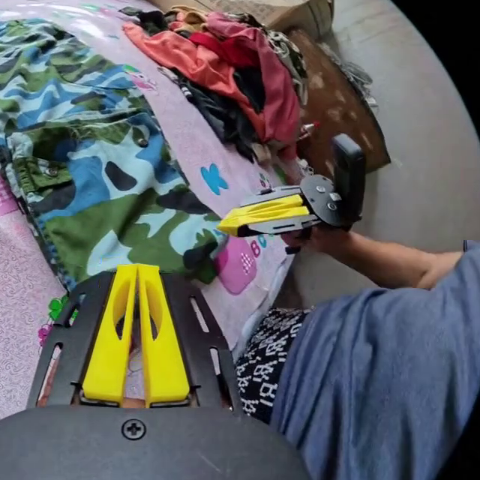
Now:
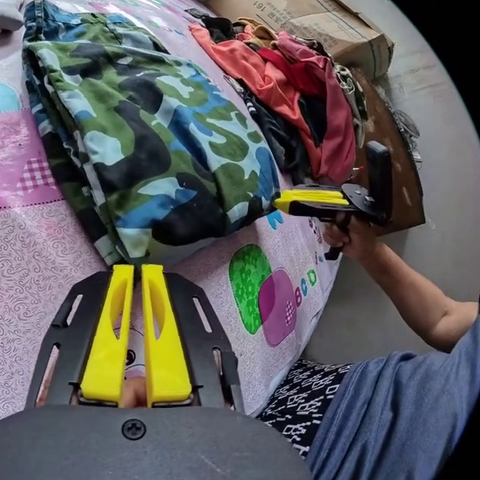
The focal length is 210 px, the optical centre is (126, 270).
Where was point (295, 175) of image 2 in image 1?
[240, 144]
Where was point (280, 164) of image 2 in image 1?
[220, 136]
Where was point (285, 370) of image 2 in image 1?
[256, 317]
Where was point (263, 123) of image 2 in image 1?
[199, 103]
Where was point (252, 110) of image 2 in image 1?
[187, 94]
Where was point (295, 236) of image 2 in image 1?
[244, 197]
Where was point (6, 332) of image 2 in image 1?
out of view
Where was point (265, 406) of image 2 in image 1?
[242, 351]
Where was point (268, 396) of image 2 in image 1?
[242, 341]
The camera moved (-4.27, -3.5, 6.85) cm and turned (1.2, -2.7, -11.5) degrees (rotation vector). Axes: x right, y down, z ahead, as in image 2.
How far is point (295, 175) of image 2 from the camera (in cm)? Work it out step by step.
In image 1: (240, 144)
Lens distortion: too large to triangulate
Estimated depth ≈ 46.5 cm
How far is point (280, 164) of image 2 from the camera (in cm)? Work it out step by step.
In image 1: (220, 136)
Lens distortion: too large to triangulate
Estimated depth ≈ 43.5 cm
